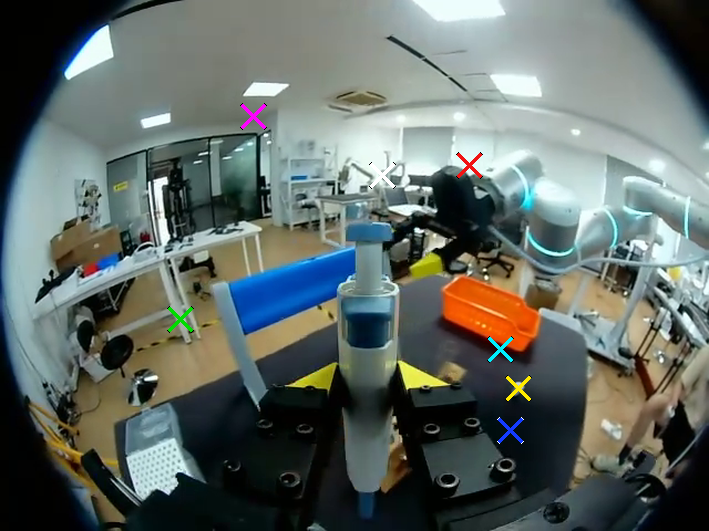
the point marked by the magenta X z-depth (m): 3.86
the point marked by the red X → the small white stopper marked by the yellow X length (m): 5.52
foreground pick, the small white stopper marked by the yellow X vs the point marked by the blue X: point marked by the blue X
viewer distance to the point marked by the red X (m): 4.64
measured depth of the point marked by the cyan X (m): 0.53
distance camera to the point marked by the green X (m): 1.36
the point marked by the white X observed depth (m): 3.29
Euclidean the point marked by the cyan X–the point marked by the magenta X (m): 5.73
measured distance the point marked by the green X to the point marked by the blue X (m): 1.99
